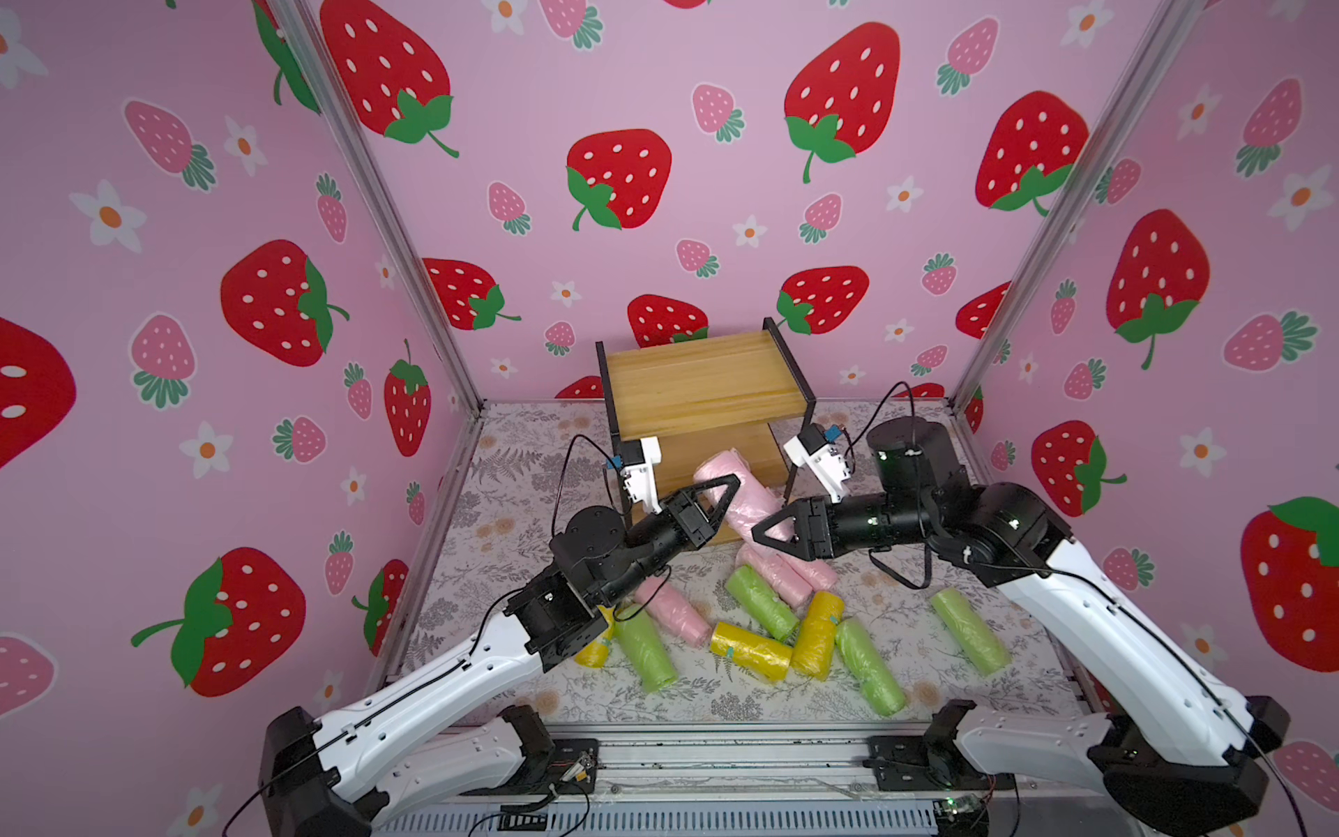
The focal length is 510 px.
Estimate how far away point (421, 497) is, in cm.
104.3
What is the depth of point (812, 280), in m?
1.03
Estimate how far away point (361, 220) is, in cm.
85.7
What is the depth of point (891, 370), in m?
1.21
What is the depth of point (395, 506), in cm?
98.2
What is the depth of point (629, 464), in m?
0.58
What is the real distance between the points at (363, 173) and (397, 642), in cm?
80.4
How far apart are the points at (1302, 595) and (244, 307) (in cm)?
127.9
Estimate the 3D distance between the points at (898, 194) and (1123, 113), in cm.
32.2
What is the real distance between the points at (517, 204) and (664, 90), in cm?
32.0
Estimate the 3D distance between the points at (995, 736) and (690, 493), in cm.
45.2
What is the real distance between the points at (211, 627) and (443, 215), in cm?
71.6
